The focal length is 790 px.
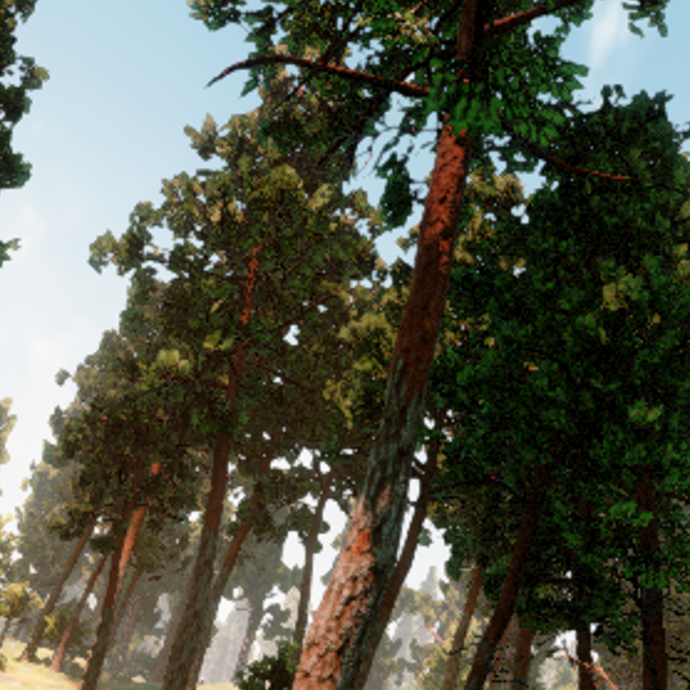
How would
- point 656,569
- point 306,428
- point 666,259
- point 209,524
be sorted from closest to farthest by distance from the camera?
1. point 656,569
2. point 666,259
3. point 209,524
4. point 306,428

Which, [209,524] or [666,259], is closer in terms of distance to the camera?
[666,259]

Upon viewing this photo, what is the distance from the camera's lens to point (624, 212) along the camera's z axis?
23.2 meters

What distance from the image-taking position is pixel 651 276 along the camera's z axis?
1981cm

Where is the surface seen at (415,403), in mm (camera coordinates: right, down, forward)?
(1343, 1283, 16473)

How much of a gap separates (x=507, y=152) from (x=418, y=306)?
9.28m

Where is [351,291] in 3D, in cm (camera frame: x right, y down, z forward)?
(7, -338, 5666)

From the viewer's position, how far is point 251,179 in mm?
38494

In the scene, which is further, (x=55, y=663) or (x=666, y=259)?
(x=55, y=663)

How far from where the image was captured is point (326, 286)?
180ft

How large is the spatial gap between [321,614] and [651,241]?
15.0m

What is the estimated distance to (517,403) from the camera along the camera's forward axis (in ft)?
71.0

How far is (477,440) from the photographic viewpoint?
72.4 feet

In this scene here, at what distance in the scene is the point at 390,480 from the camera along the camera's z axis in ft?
51.4

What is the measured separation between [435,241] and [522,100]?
3.19 meters

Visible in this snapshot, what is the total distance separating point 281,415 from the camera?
48.4 m

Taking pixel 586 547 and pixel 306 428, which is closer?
pixel 586 547

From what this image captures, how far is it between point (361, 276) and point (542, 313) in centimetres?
2643

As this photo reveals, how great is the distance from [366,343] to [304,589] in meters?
18.6

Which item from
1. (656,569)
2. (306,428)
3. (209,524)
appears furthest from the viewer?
(306,428)

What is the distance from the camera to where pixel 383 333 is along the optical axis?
36.9m

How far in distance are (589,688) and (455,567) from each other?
10486 millimetres

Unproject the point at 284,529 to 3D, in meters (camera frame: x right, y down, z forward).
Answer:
(-3.98, 11.75, 48.59)
